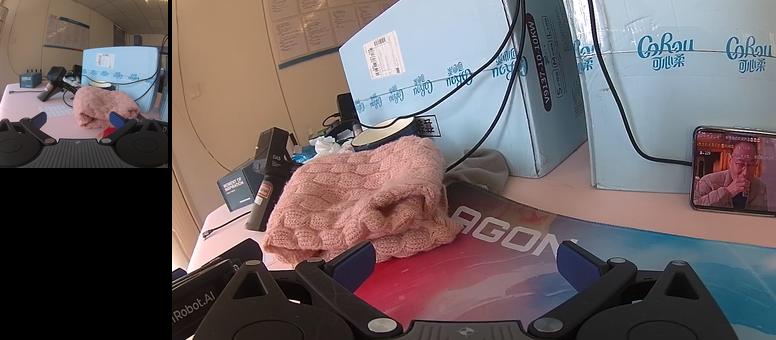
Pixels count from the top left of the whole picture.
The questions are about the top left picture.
Using depth, how far is pixel (67,52) from the label sheet @ (56,110)? Answer in a sentence. Answer: I get 1934 mm.
Is the dark box @ (31,80) at less than 300 mm from the camera? Answer: No.
Please compute the straight-line distance between pixel (154,97) and the dark box @ (31,80). Tell me briefly. Answer: ~738 mm
I want to know how far the label sheet @ (56,110) is from the camera. Tell me briefly. Answer: About 335 mm from the camera.
Roughly how far is pixel (124,82) from pixel (140,53) in the actual scene? Tell me briefly. Answer: Around 157 mm, point to point.
what is distance of pixel (140,53) to the camera
Tell me briefly. Answer: 348 mm from the camera.
From the camera's point of view, is pixel (67,52) or pixel (124,82) farther away? Answer in a sentence. Answer: I'd go with pixel (67,52).
Is distance camera to pixel (154,97) smaller than 210 mm? Answer: No.
